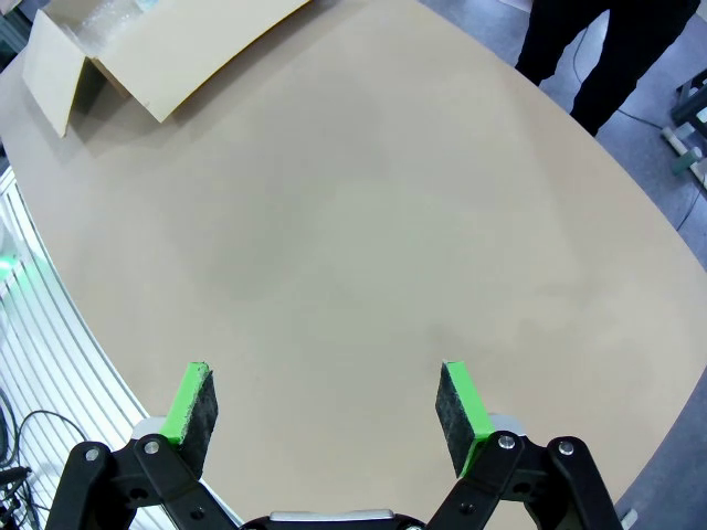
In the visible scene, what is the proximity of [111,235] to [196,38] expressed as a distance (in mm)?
254

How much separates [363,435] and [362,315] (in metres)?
0.118

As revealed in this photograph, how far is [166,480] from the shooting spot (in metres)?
0.075

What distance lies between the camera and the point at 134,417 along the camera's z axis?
514 mm

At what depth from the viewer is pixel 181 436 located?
93mm

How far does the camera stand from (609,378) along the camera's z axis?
0.364m

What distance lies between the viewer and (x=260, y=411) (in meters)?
0.373

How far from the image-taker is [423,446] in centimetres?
36.1

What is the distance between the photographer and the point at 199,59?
39.1 centimetres

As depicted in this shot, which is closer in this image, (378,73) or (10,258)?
(378,73)

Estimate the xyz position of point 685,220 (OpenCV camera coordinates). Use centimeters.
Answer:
(130.7, -20.8, 118.4)

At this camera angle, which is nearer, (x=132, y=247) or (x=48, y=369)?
(x=132, y=247)

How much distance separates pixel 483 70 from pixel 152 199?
42.5 centimetres

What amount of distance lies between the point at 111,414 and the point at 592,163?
2.485ft

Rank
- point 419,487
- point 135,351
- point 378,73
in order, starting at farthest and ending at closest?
point 378,73 > point 135,351 > point 419,487

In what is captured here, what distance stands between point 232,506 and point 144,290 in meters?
0.250

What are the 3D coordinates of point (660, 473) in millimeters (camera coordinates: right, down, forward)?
(1107, 724, 1009)

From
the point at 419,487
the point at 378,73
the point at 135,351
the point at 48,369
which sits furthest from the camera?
the point at 48,369

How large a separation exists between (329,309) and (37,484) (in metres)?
0.667

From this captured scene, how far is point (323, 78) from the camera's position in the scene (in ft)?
1.421

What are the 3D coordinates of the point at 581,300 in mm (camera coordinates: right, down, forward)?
(243, 30, 381)

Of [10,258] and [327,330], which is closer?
[327,330]

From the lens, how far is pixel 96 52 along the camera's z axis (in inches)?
18.56
